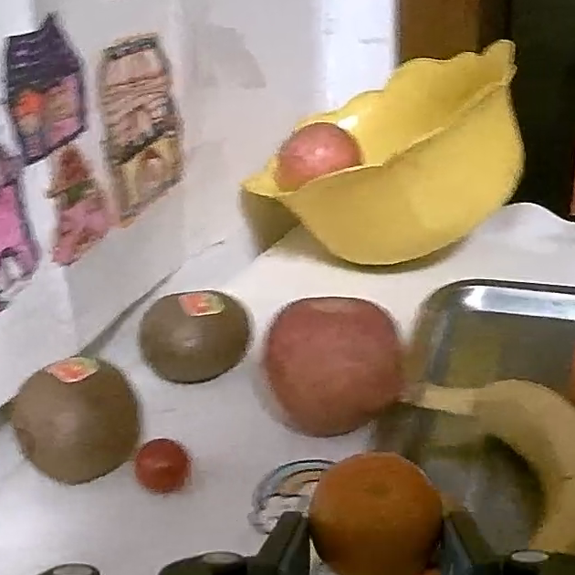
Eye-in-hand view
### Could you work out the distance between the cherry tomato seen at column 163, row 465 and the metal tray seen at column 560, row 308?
That's roughly 27 cm.

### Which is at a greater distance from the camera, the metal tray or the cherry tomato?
Probably the metal tray.

